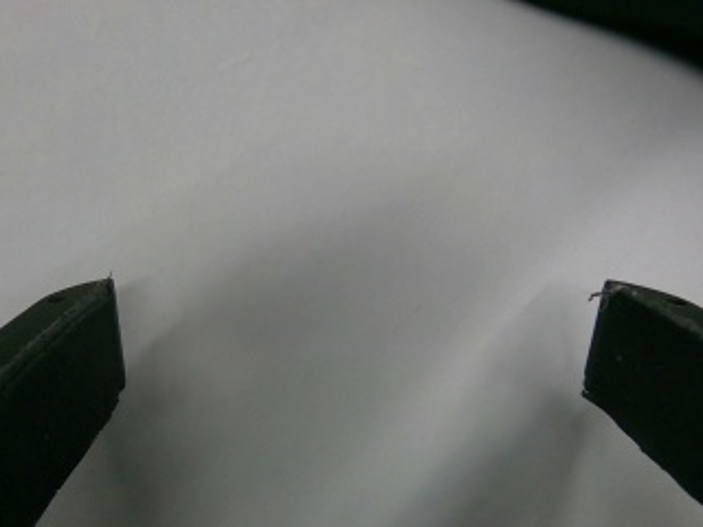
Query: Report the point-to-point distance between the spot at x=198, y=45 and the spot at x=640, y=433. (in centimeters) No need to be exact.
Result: roughly 15cm
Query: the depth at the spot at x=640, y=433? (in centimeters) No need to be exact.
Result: Roughly 8cm.
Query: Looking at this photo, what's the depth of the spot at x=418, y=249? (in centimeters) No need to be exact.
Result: The camera is 13cm from the spot at x=418, y=249.
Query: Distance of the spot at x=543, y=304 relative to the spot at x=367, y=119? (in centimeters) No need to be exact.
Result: Roughly 7cm in a straight line.
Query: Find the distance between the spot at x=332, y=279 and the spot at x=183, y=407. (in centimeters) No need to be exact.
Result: 5cm
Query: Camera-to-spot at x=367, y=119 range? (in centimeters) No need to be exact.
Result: 14cm from the camera.
